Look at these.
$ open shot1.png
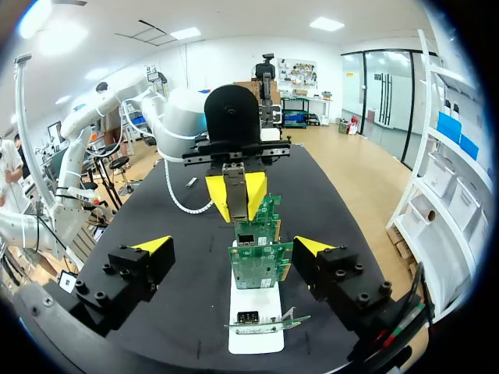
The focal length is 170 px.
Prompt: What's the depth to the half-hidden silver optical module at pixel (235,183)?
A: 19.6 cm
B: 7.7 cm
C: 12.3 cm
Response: C

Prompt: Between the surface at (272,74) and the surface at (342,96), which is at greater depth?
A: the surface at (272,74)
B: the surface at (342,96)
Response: B

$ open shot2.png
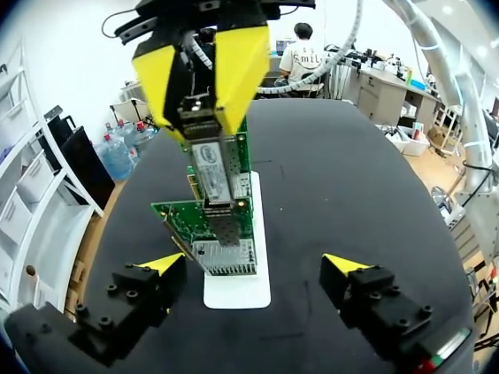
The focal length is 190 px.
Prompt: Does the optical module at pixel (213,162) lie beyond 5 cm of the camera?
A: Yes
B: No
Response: A

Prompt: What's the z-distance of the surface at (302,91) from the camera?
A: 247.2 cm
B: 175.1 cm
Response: B

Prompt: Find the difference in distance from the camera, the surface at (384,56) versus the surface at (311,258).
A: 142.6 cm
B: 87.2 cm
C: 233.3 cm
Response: A

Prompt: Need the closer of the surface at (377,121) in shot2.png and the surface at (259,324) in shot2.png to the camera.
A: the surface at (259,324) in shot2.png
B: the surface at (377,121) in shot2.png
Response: A

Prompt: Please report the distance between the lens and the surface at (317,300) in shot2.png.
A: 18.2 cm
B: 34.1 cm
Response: A

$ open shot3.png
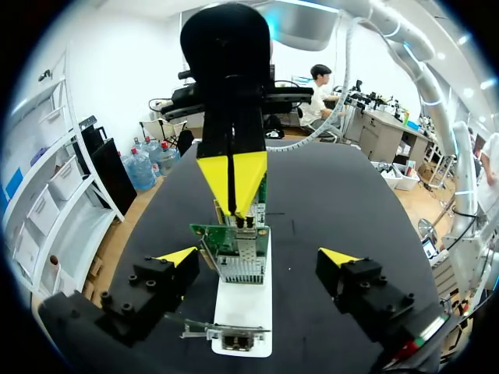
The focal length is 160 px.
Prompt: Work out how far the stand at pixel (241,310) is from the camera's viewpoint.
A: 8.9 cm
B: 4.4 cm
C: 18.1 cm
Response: C

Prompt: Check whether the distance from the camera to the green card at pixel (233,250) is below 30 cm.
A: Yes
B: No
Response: A

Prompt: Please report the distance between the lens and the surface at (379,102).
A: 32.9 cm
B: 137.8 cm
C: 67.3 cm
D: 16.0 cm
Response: B

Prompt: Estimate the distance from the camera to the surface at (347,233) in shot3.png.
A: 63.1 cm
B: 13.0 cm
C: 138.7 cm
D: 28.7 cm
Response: D

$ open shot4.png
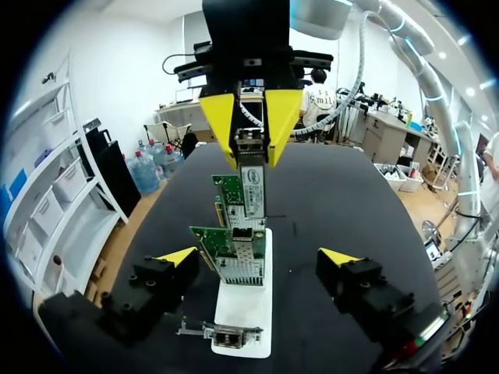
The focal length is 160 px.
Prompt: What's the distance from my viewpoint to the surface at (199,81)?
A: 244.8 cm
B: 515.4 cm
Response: A

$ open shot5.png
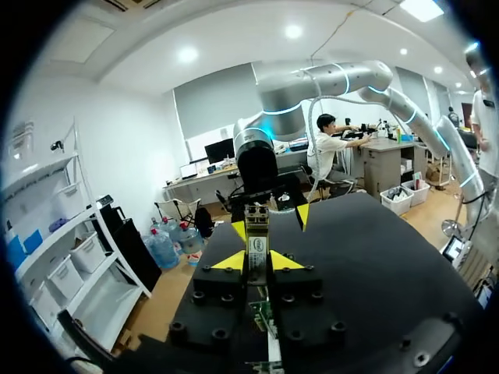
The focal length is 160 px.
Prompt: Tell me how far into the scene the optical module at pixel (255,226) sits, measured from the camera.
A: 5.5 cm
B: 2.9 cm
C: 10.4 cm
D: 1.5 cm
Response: C

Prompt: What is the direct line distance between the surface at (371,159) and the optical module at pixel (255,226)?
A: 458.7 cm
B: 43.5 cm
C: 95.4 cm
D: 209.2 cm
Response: D

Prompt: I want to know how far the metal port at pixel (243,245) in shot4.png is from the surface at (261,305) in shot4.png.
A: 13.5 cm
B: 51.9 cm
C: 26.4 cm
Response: A

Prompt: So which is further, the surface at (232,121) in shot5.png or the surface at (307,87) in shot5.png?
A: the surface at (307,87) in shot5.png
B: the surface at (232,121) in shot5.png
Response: B

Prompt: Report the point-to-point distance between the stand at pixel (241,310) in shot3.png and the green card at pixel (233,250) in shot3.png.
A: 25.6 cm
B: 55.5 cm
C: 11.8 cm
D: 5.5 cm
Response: C

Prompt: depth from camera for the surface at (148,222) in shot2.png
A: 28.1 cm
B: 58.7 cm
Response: A

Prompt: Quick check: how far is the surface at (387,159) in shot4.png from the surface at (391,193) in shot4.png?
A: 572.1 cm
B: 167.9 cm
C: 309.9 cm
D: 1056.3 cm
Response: B

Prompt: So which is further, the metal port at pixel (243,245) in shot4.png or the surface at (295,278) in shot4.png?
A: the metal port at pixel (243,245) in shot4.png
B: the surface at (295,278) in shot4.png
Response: B

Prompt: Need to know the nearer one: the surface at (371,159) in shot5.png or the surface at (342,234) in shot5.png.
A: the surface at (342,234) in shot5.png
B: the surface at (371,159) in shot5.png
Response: A

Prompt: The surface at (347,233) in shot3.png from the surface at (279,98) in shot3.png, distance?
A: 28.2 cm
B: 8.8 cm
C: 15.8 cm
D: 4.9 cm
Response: A

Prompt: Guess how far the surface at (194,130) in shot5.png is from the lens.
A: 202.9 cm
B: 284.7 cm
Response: B

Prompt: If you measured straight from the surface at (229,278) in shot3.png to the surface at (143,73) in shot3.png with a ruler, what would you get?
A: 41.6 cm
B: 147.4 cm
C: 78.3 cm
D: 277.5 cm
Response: D

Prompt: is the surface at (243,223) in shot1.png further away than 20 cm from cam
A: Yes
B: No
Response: A

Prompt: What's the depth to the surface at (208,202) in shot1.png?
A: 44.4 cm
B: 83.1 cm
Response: A

